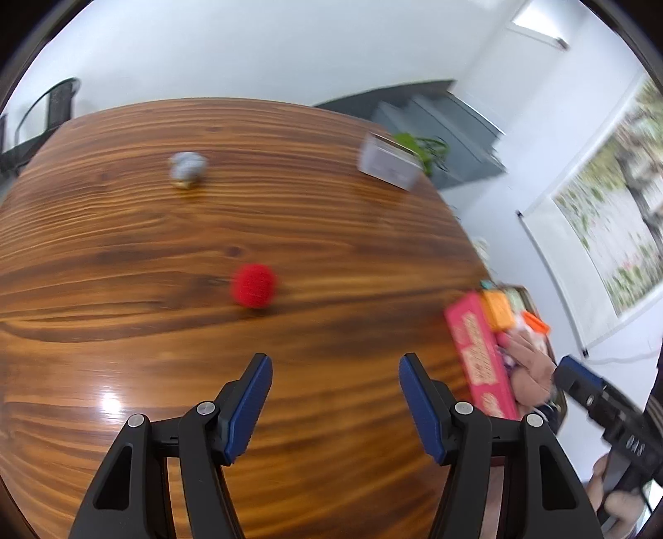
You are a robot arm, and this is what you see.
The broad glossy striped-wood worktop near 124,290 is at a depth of 7.5 inches.
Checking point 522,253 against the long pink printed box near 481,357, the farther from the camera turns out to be point 522,253.
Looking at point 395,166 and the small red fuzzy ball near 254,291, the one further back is point 395,166.
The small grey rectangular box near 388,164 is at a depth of 16.6 inches.
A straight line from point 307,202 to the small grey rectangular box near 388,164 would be 7.5 inches long.
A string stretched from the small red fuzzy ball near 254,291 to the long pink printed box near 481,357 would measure 10.3 inches.
